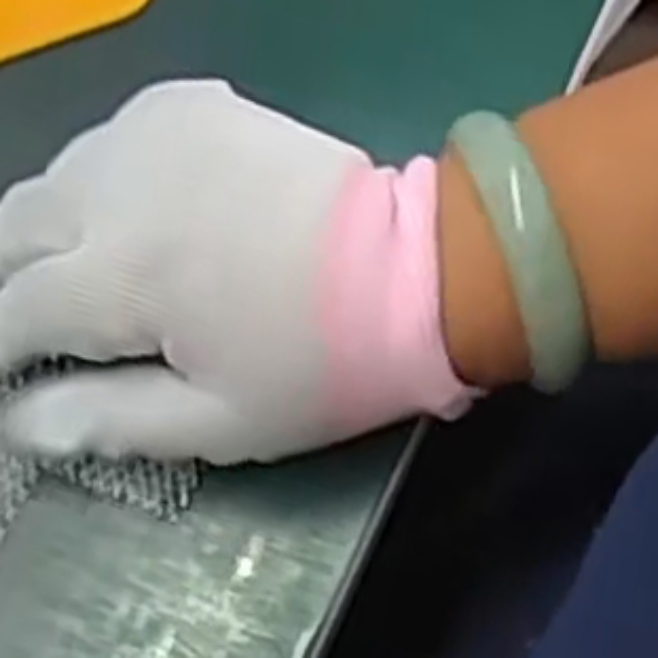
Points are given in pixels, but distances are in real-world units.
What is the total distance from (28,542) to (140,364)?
5.9 cm

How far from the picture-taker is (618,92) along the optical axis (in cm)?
34.4

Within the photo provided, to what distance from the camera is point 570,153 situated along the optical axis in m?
0.337

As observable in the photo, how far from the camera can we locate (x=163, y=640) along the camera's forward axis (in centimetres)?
35.1

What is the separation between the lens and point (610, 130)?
0.336 meters

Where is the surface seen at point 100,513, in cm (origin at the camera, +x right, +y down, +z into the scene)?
(-6.1, 4.9, 36.6)

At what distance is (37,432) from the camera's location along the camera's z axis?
353 mm

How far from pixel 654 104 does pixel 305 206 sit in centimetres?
8.6

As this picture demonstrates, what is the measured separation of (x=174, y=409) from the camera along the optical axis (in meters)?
0.345

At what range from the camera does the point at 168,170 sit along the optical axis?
1.167ft

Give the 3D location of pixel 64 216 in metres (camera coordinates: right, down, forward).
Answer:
(-0.066, -0.028, 0.348)

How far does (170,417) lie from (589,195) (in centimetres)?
11.4

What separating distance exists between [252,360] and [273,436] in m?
0.023

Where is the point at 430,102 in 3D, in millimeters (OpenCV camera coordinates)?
(38, -86, 542)

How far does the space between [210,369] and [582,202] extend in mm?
96

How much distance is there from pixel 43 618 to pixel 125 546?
0.028 m

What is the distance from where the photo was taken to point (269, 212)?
0.350m

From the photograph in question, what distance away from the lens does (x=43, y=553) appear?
0.359 metres
